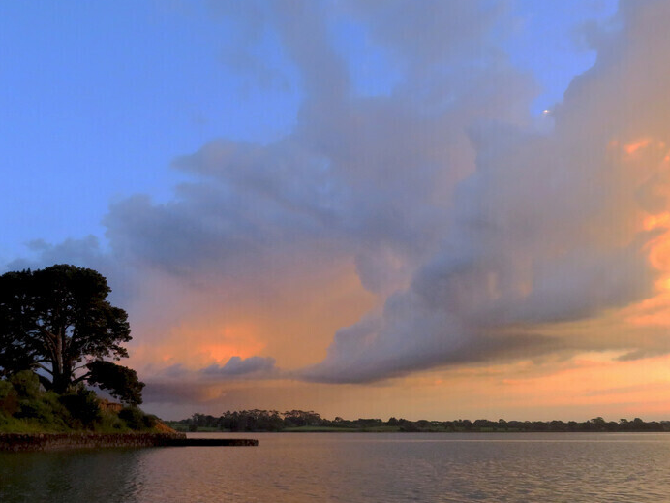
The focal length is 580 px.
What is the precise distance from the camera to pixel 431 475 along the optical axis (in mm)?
41495

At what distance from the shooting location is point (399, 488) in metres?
32.4

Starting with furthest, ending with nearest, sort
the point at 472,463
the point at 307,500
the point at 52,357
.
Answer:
1. the point at 52,357
2. the point at 472,463
3. the point at 307,500

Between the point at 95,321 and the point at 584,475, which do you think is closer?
the point at 584,475

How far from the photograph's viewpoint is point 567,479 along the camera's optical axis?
39833 millimetres

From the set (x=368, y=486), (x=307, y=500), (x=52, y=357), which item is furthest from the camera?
(x=52, y=357)

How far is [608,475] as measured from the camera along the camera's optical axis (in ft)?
143

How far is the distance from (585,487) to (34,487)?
102 feet

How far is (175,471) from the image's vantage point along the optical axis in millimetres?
42670

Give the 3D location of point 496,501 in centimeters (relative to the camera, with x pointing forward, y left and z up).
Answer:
(2765, -764, -1194)

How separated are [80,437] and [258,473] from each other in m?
33.9

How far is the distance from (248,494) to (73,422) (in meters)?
48.4

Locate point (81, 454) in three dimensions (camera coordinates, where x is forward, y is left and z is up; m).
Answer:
(57.29, 25.77, -20.66)

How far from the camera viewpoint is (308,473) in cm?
4291

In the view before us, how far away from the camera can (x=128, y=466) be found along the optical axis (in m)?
44.9

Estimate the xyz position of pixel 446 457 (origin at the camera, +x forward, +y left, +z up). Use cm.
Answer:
(6627, -1268, -2366)

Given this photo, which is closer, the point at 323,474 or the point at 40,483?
the point at 40,483

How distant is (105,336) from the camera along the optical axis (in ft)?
249

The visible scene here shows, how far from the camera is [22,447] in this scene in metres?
56.0

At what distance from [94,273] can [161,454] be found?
83.2 ft

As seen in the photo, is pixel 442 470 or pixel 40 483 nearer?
pixel 40 483

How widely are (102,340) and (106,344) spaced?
72 centimetres

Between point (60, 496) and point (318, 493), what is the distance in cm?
1260
